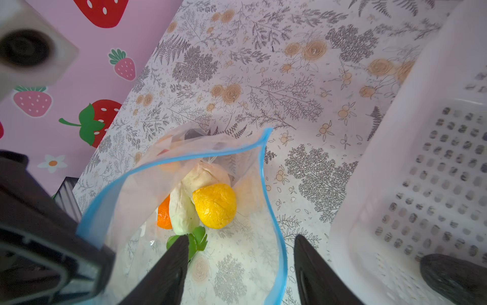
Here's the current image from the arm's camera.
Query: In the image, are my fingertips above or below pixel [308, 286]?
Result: Above
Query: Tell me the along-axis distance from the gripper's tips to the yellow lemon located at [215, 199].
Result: About 10.7 cm
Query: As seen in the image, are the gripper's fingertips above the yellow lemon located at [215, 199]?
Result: Nope
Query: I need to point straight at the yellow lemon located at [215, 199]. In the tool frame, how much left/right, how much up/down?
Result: Left: 3.0 cm, down: 6.7 cm
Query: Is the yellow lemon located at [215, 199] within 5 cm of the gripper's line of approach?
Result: Nope
